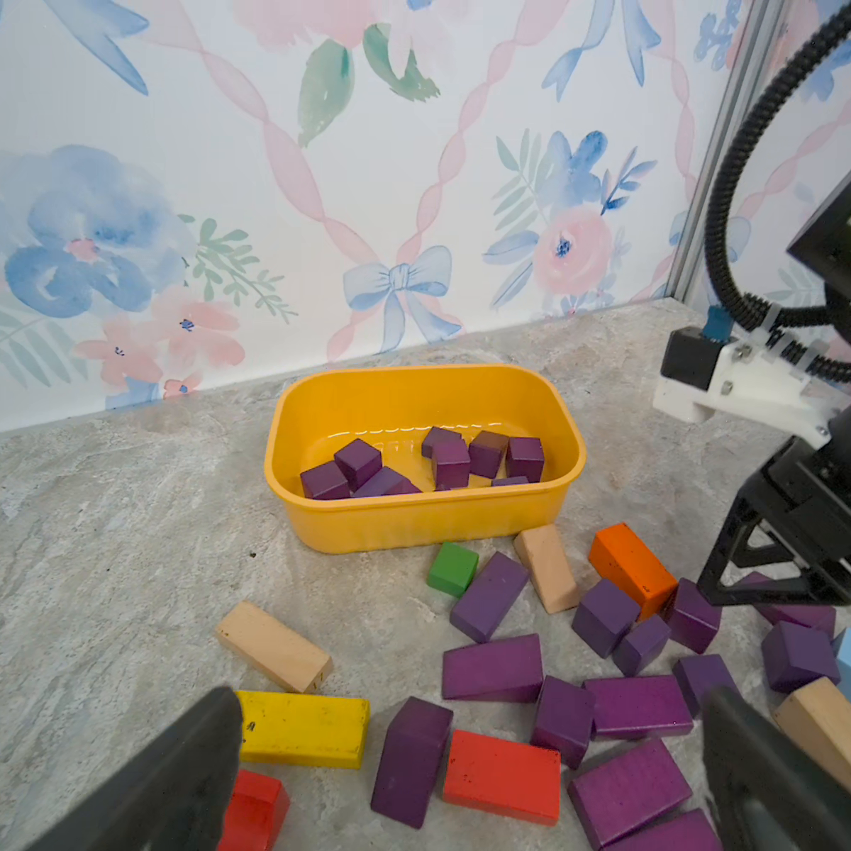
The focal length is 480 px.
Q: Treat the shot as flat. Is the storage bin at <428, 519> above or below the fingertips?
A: above
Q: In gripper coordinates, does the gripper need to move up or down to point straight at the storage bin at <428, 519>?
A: down
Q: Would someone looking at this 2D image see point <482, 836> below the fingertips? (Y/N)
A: Y
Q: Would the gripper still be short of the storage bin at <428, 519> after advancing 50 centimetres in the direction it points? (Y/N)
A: N
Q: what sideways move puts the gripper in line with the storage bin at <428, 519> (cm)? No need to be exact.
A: left 3 centimetres
